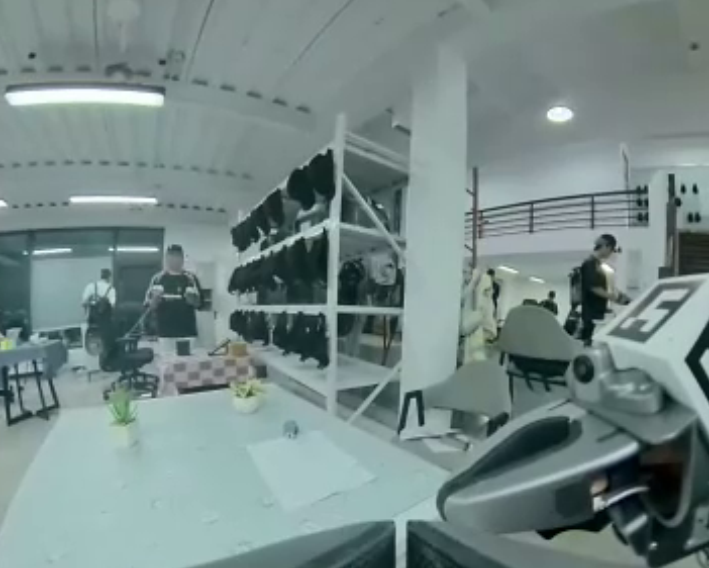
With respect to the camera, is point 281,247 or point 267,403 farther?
point 281,247

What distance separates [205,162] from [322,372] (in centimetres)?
354.5

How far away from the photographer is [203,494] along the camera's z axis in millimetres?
345

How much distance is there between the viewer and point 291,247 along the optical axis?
1765 mm

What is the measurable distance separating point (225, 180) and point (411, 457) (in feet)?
16.255

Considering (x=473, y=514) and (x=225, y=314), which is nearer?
(x=473, y=514)

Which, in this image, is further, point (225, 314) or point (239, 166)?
point (225, 314)

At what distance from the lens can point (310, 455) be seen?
47.4 cm

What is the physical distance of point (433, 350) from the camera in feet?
5.265

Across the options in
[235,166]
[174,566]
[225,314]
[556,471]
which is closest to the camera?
[556,471]

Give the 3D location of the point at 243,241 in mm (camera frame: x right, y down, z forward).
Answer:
(-1001, -405, 2800)

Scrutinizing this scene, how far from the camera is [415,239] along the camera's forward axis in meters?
1.718

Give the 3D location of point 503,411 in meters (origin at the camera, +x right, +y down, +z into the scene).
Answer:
(0.638, 0.523, 1.114)

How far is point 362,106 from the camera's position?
2.617 m

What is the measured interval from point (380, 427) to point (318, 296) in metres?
1.100

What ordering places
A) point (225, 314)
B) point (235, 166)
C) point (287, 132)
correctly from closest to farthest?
point (287, 132), point (235, 166), point (225, 314)

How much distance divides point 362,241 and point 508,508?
1874mm

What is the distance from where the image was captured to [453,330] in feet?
5.441

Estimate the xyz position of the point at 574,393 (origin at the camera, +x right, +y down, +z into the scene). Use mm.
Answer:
(142, 64, 156)

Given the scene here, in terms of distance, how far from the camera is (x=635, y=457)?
0.090 metres

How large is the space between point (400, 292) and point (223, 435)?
4.632ft

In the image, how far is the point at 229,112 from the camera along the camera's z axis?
2.620 meters

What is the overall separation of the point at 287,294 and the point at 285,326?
0.660m
